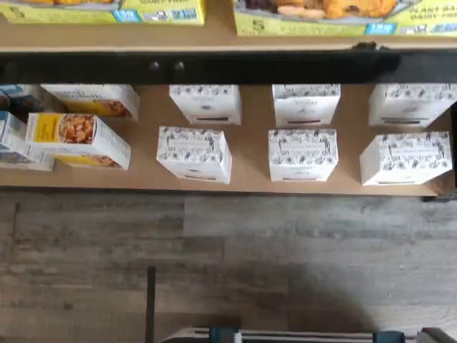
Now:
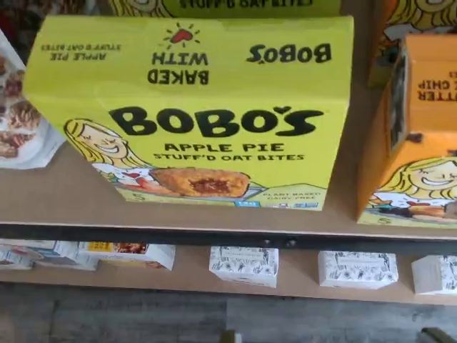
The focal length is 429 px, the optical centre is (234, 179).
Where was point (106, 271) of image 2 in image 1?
[62, 170]
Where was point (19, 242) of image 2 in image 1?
out of view
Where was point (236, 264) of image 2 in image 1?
[183, 153]
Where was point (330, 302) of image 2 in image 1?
[284, 198]
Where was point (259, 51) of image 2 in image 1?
out of view
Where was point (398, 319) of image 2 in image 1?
[347, 212]
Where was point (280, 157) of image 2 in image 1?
out of view
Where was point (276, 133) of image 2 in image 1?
out of view
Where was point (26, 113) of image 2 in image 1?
out of view
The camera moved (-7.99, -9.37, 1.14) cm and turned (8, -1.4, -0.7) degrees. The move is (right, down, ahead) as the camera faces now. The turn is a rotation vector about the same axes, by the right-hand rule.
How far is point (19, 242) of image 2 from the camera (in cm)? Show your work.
Same point in image 1: out of view, so can't triangulate
Depth ≈ 83.2 cm
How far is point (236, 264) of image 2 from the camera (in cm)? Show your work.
Same point in image 1: (183, 153)
Lens distortion: small
Corrected for the turn = (183, 153) rotated by (-8, 1.4, 0.7) degrees = (194, 212)
Disparity in y = 212 - 264 = -52 px
Pixels from centre = 212 - 179 = 33 px
Depth = (focal length · move down - pixels from centre · move ahead) / disparity = (429 · (-9.37) - 33 · 1.14) / (-52) = (-4019.73 - 37.62) / (-52) = -4057.35 / (-52) = 78.0 cm
